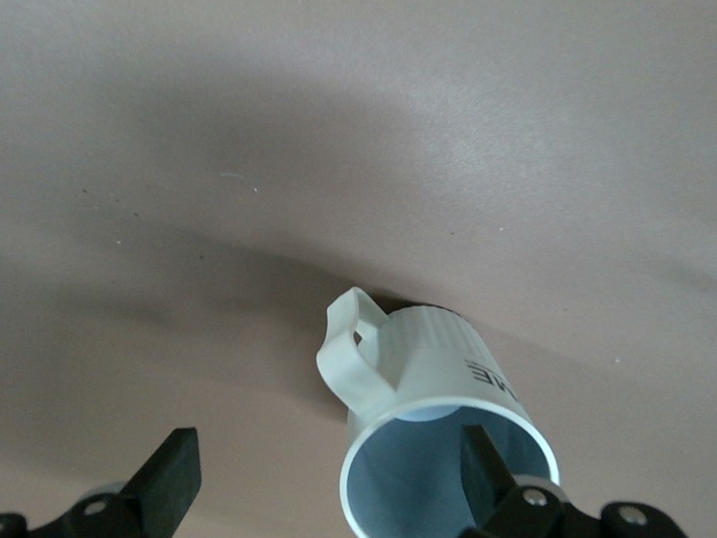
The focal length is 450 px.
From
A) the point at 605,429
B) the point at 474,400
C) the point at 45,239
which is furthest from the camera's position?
the point at 605,429

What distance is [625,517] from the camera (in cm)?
9.3

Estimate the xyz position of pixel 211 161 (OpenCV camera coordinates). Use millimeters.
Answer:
(-73, -53, 221)

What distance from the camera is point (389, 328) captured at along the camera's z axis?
0.220 m

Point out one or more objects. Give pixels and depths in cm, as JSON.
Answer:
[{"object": "off-white ribbed ceramic mug", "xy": [433, 417], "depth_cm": 25.3}]

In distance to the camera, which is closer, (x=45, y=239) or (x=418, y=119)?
(x=418, y=119)

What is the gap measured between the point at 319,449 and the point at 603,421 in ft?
0.559

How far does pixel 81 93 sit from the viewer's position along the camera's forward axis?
0.214 m

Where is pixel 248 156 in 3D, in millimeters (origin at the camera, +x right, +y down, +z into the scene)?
(-55, -56, 220)

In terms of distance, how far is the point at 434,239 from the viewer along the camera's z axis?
0.754 feet

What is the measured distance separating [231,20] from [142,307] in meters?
0.155

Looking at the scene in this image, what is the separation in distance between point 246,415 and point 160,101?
0.584 feet

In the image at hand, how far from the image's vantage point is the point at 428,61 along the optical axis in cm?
20.5

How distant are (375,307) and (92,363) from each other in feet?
0.558

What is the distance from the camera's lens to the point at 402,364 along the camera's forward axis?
179mm

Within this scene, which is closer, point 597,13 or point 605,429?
point 597,13

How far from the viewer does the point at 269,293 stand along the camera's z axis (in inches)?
9.53

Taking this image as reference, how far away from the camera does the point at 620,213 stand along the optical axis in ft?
0.731
